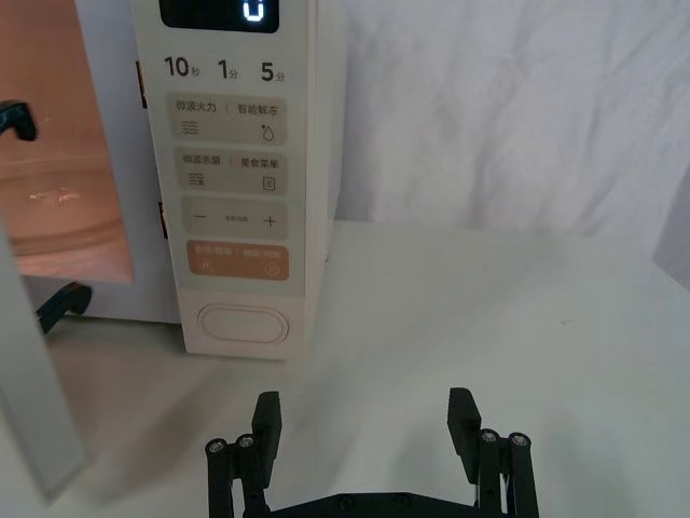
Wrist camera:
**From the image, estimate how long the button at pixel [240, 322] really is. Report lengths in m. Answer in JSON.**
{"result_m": 0.057}

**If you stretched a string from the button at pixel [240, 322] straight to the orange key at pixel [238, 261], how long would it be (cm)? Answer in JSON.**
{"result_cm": 4.4}

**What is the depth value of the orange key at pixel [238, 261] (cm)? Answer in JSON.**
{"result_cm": 24.2}

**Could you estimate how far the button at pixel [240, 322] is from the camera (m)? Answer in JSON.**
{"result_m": 0.264}

